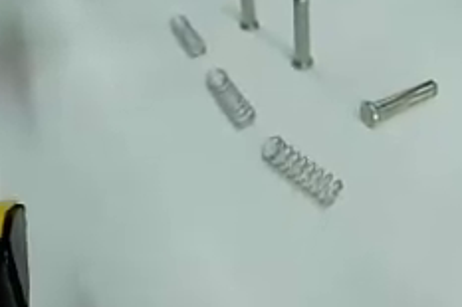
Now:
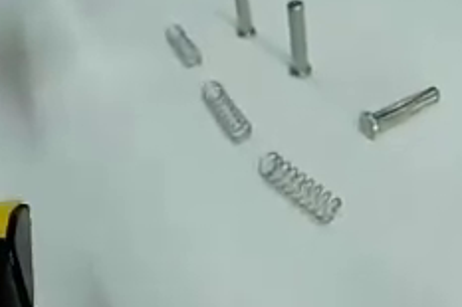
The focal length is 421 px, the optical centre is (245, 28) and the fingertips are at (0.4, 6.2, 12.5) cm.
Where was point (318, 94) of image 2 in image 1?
[319, 85]
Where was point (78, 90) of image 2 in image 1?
[79, 77]
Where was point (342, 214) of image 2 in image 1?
[342, 197]
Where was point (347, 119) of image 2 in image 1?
[348, 109]
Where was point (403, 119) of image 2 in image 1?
[402, 110]
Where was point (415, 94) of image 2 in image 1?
[413, 86]
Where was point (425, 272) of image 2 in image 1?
[423, 256]
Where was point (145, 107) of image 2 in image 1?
[148, 94]
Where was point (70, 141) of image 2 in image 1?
[69, 127]
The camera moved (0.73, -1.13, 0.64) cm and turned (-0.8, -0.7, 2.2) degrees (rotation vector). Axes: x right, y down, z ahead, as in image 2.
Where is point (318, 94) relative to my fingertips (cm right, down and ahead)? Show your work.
Same point in image 1: (319, 85)
Lens distortion: small
With the camera's turn undone = (319, 85) rotated by (0.8, 0.7, -2.2) degrees = (326, 76)
Disparity in y = 76 - 94 = -18 px
Pixels from centre = 76 - 28 = 48 px
Depth = (focal length * move down - pixels from centre * move ahead) / disparity = (421 * (-1.13) - 48 * 0.64) / (-18) = (-475.73 - 30.72) / (-18) = -506.45 / (-18) = 28.1 cm
Right of the camera = (x - centre x) * depth / focal length = (318 - 245) * 28.1 / 421 = 4.9 cm
Down from the camera = (y - centre y) * depth / focal length = (94 - 28) * 28.1 / 421 = 4.4 cm
From the fingertips = (right, down, depth) - fingertips = (4.9, 4.4, 28.1) - (0.4, 6.2, 12.5) = (4.5, -1.8, 15.6) cm
Would the fingertips close on that exact spot? no
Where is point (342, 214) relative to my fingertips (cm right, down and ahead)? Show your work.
Same point in image 1: (342, 197)
Lens distortion: too large to triangulate
Depth ≈ 20.2 cm
Right of the camera ≈ 5.1 cm
Down from the camera ≈ 9.8 cm
From the fingertips = (right, down, depth) - fingertips = (5.1, 9.8, 20.2) - (0.4, 6.2, 12.5) = (4.7, 3.6, 7.7) cm
Would the fingertips close on that exact spot? no
